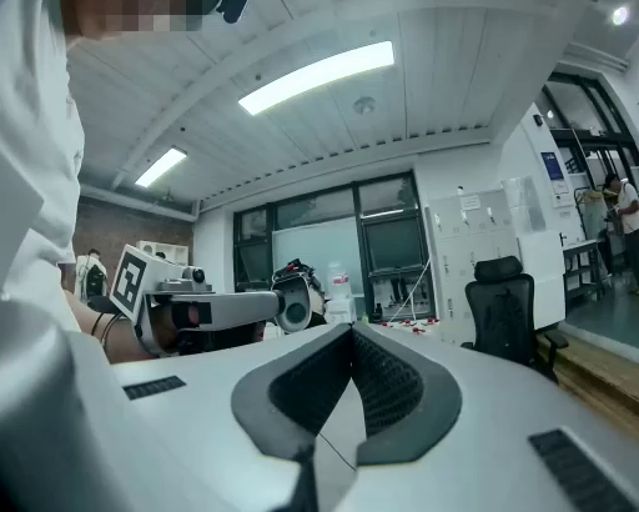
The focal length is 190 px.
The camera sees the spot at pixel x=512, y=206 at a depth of 1.372 meters.
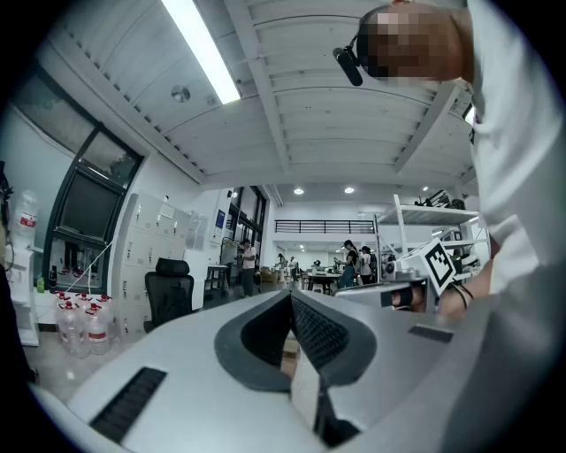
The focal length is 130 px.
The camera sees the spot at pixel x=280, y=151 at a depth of 1.739 meters.
